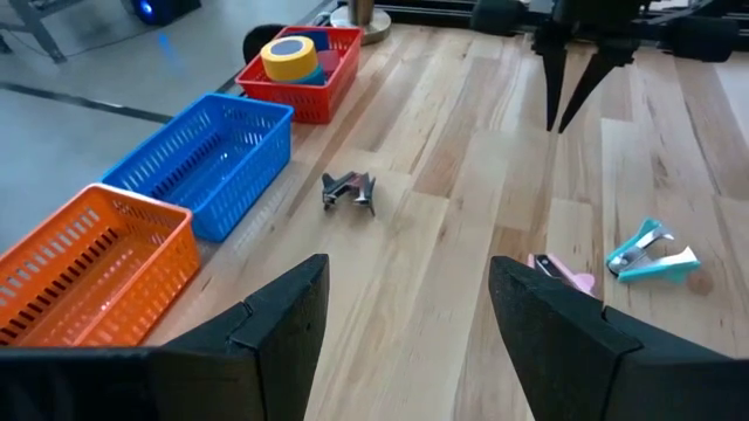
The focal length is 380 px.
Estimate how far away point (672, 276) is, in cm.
28.8
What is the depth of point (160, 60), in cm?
259.1
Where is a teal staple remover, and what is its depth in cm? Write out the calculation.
Pixel: (630, 263)
Edge pixels: (629, 238), (671, 281)
Size in pixels = sqrt((671 - 629)^2 + (281 - 238)^2) = 60 px
Actual size ≈ 4.3 cm
Distance = focal length * actual size / size in pixels = 380 * 4.3 / 60 = 27.2 cm
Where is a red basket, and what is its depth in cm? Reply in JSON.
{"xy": [313, 99], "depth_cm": 42.4}
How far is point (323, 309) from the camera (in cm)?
9.7
